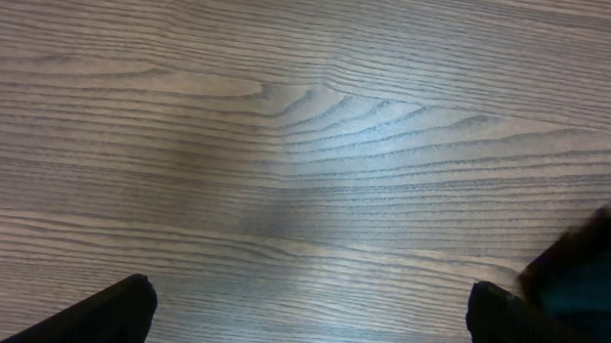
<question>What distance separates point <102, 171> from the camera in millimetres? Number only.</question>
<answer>262</answer>
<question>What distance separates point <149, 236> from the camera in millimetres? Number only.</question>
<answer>267</answer>
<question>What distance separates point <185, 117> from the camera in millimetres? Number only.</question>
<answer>263</answer>
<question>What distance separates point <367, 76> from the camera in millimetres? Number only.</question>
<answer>267</answer>
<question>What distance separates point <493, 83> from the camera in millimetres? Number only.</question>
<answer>272</answer>
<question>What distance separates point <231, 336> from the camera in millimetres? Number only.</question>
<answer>274</answer>
